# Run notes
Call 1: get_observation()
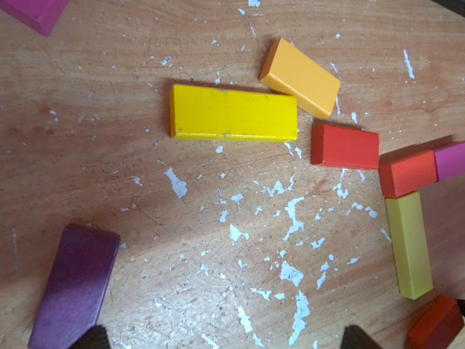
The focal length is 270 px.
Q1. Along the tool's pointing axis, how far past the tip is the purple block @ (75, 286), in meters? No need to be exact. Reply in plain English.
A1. Around 0.04m to go.

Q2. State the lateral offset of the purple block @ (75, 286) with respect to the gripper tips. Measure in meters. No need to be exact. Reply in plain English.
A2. Roughly 0.08m left.

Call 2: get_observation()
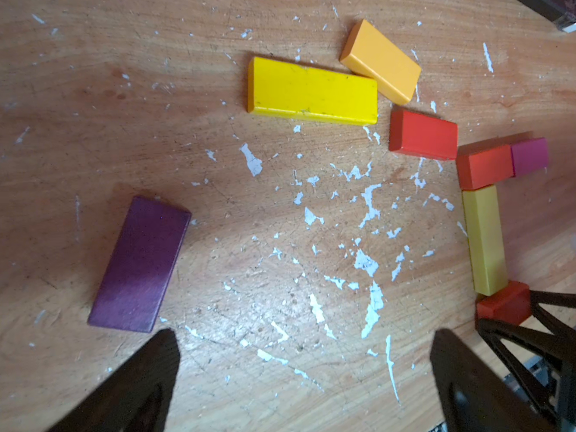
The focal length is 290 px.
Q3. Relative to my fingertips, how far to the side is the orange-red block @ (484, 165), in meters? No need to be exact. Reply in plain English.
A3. Best guess: 0.16m right.

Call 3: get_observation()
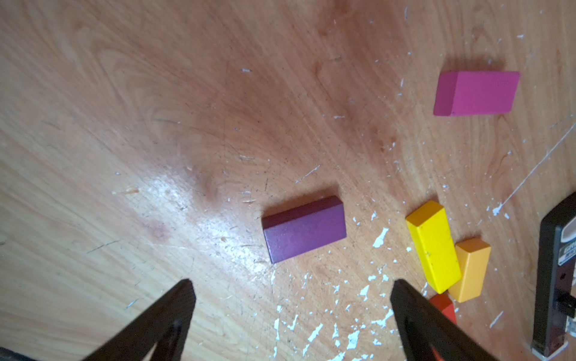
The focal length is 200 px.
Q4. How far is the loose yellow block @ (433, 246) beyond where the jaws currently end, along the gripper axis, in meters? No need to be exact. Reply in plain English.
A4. 0.07m in the pointing direction.

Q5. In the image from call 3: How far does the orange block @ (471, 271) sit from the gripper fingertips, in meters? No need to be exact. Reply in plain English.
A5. roughly 0.21m

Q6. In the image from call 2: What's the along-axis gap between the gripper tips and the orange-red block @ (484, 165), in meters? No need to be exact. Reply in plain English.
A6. About 0.17m along the axis.

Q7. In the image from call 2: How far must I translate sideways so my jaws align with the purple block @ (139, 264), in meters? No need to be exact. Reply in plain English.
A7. Something like 0.08m left.

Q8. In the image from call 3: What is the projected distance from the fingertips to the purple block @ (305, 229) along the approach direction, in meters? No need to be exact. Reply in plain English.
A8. Approx. 0.05m.

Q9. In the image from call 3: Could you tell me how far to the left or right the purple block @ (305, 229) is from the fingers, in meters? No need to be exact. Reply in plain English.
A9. 0.01m right.

